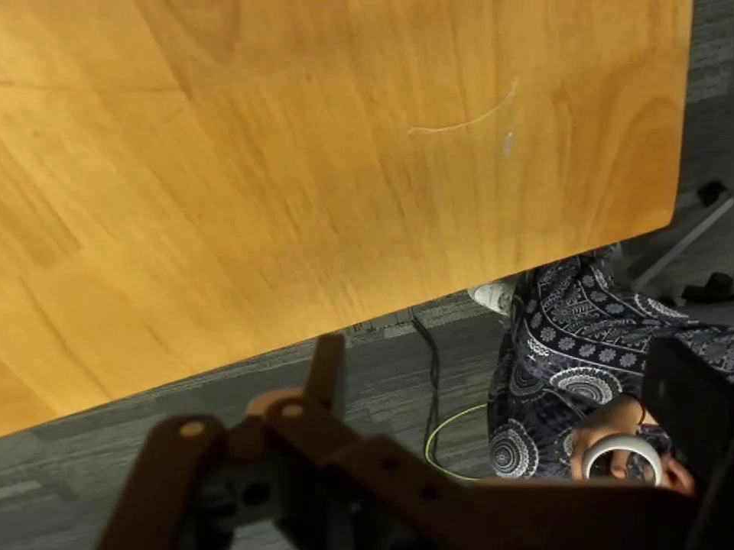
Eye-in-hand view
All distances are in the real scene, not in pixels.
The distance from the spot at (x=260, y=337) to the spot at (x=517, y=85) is 18.9 cm.
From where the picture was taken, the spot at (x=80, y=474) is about 173.0 cm away.
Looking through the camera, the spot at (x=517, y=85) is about 25.0 cm away.
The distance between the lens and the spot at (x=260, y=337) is 32.0 cm.
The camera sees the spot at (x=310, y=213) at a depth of 27.6 cm.
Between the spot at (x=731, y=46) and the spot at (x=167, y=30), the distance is 141.1 cm.
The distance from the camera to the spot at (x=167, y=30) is 21.8 cm.
